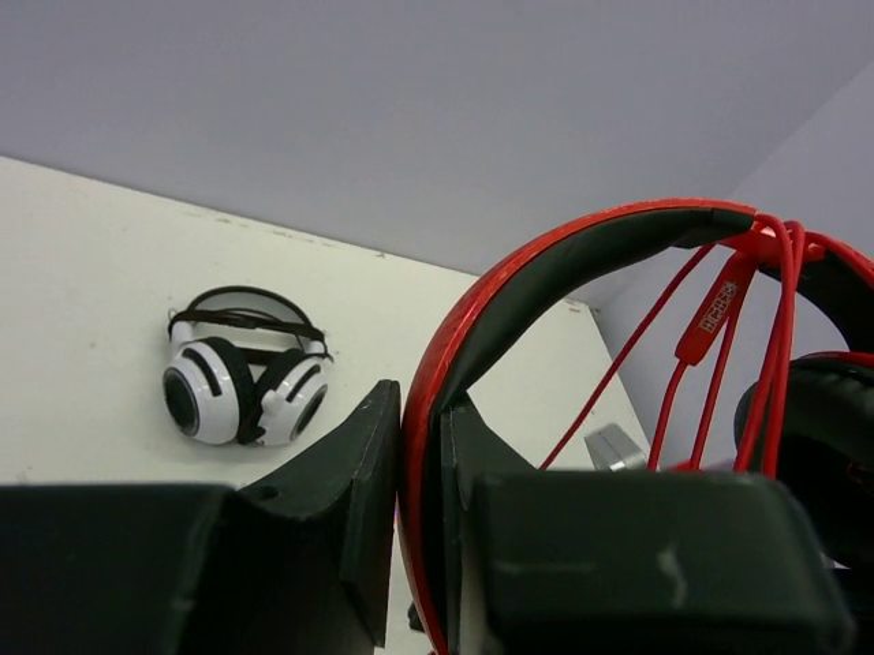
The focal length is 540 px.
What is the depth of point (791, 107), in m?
0.77
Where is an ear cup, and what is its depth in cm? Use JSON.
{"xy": [826, 440], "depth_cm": 16.3}
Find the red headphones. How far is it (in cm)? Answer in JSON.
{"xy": [806, 419], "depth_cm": 16.7}
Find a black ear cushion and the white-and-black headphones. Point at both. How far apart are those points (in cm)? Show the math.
Black ear cushion: at (232, 358), depth: about 47.7 cm
White-and-black headphones: at (216, 403), depth: about 46.0 cm
Offset in the image plane: about 3.9 cm
Depth offset = 47.7 - 46.0 = 1.7 cm
Straight-line distance = sqrt(offset in the image plane^2 + depth offset^2) = sqrt(3.9^2 + 1.7^2) = 4.3 cm
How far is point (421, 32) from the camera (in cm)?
58.5
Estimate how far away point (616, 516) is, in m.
0.03
